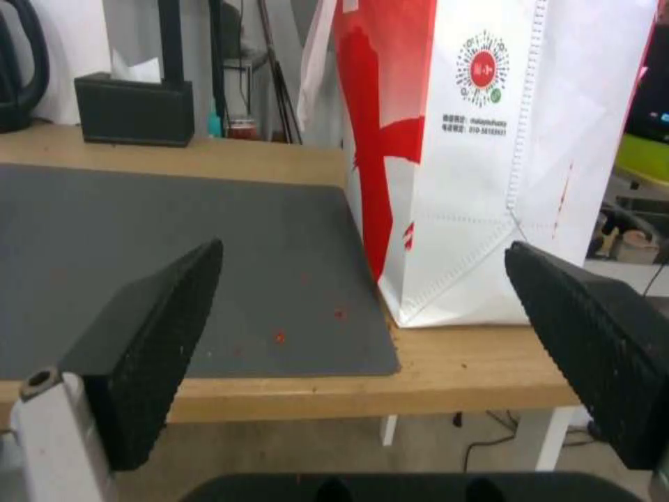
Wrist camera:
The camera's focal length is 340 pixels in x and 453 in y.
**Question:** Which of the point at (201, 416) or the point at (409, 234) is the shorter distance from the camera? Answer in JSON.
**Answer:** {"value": "point at (201, 416)"}

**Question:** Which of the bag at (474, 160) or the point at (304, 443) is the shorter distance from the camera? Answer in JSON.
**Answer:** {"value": "bag at (474, 160)"}

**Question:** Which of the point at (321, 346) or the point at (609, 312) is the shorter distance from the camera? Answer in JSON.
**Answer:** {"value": "point at (609, 312)"}

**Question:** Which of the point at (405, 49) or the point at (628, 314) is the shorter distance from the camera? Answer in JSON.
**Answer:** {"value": "point at (628, 314)"}

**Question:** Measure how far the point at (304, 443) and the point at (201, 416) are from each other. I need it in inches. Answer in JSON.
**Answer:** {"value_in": 39.1}

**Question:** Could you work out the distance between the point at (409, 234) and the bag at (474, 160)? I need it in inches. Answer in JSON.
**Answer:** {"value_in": 2.9}

